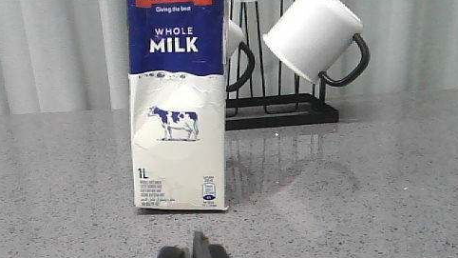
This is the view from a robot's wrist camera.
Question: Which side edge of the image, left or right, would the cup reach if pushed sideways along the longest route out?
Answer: left

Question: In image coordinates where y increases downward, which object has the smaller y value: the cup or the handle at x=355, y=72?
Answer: the cup

